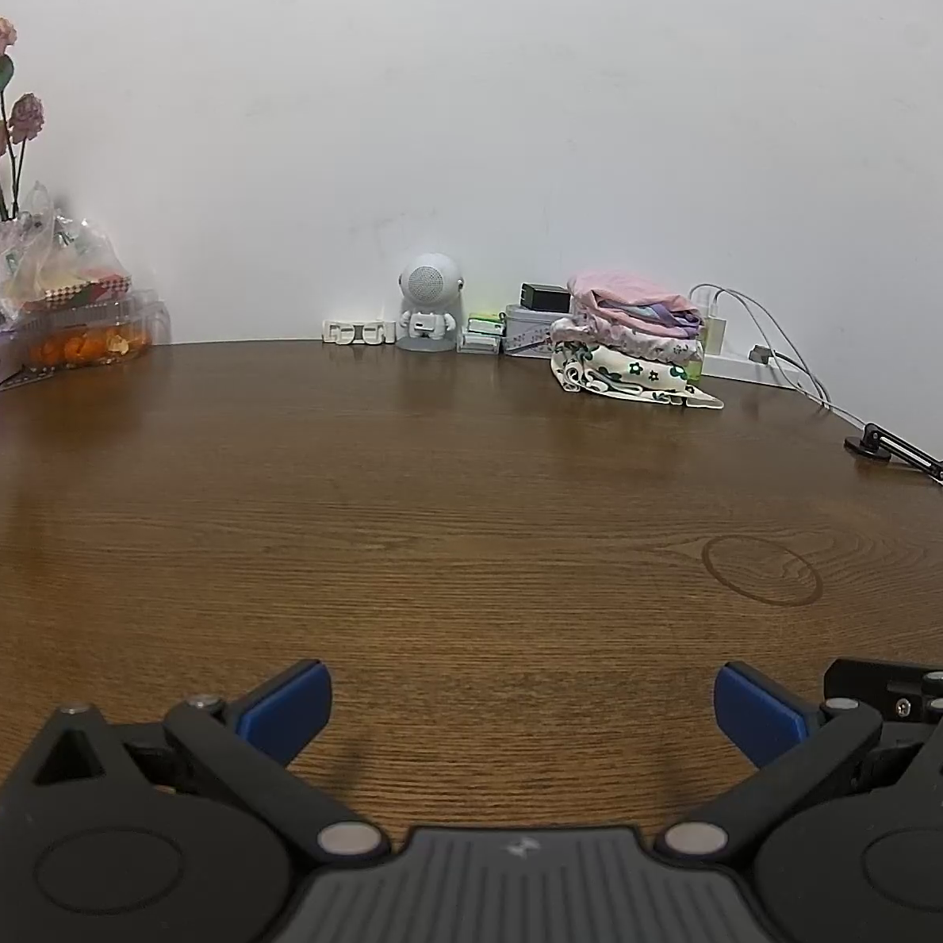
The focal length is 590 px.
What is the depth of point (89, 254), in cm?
64.0
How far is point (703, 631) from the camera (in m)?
0.283
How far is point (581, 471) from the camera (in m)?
0.449
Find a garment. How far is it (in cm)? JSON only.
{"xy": [597, 369], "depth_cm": 63.6}
